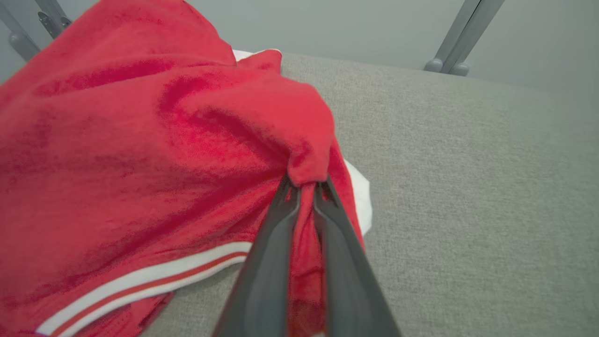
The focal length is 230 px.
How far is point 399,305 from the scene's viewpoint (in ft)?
0.445

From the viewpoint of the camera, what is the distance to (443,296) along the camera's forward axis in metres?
0.139

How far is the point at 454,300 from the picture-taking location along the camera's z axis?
0.453ft

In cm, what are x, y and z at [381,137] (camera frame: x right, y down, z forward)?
(7.7, -2.2, 21.6)

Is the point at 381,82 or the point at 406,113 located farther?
the point at 381,82

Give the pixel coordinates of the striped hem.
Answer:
(140, 281)

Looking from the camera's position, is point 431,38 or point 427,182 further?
point 431,38

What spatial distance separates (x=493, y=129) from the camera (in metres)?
0.233

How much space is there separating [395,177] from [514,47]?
1.869 ft

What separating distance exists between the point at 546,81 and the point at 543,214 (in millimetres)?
595

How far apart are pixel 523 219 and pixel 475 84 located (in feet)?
0.653

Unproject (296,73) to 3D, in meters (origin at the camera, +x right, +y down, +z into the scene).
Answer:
(-0.004, -0.107, 0.280)

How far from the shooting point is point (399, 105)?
25.0 cm

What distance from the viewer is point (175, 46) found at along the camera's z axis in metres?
0.167

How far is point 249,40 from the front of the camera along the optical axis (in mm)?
570

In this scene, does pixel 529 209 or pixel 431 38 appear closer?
pixel 529 209

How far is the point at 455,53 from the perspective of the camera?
1.715 feet

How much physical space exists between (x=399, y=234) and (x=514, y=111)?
0.234 metres
